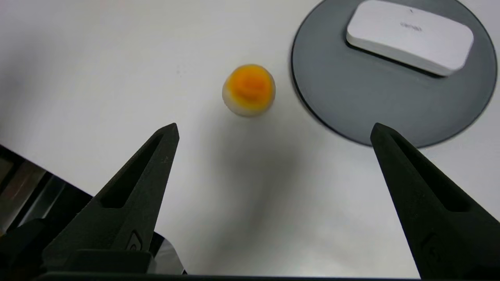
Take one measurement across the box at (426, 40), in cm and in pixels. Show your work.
Physical size: about 13.8 cm
Edge pixels: (353, 15), (468, 55)
Size in the image = sqrt((468 - 353)^2 + (55 - 15)^2) = 122 px
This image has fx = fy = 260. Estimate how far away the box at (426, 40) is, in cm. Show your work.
Depth = focal length * physical size / size in the image = 260 * 13.8 / 122 = 29.4 cm
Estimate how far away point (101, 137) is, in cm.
33.5
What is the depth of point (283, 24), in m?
0.37
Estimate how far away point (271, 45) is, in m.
0.36
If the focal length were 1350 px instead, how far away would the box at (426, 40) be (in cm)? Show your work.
Depth = focal length * physical size / size in the image = 1350 * 13.8 / 122 = 152.7 cm
